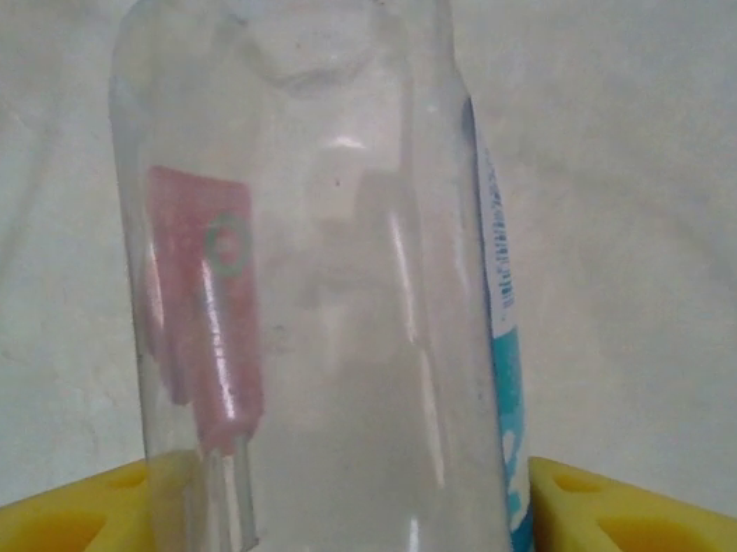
more remote of the surface at (30, 540) and the surface at (581, 51)	The surface at (581, 51)
Euclidean the surface at (23, 257)–the surface at (4, 92)	9.0 cm
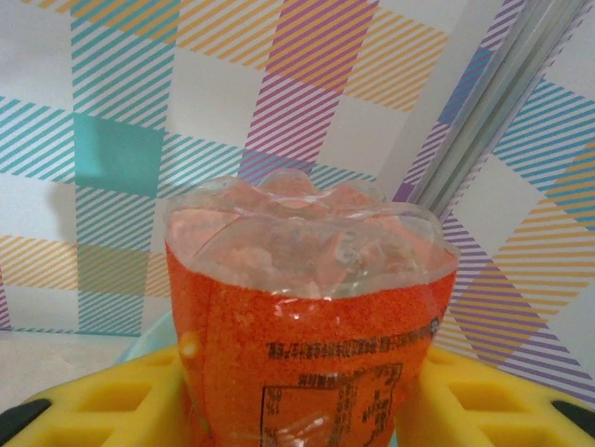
more remote of the surface at (120, 206) and the orange label at pixel (307, 307)	The surface at (120, 206)
Euclidean the orange label at pixel (307, 307)–the surface at (125, 44)	36.5 cm
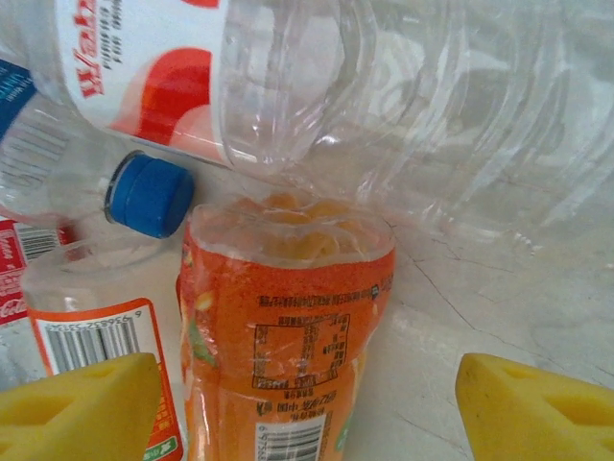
more remote of the surface at (574, 356) and the orange bottle at pixel (288, 336)	The surface at (574, 356)
Euclidean the surface at (275, 243)–the orange bottle at pixel (288, 336)	2.2 cm
